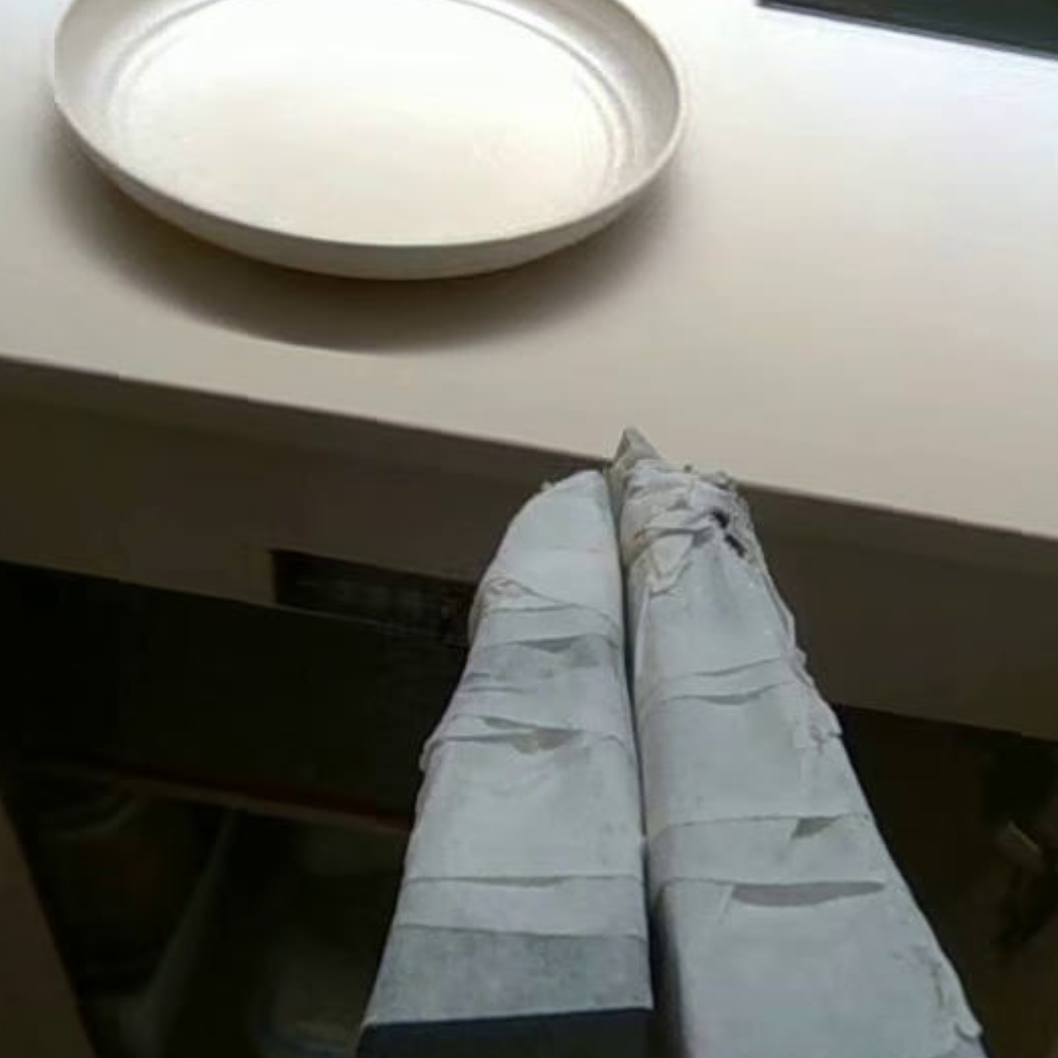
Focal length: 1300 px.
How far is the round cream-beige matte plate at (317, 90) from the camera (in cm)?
39.8
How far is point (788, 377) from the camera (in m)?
0.37
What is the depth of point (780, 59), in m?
0.48
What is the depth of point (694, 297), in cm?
38.6
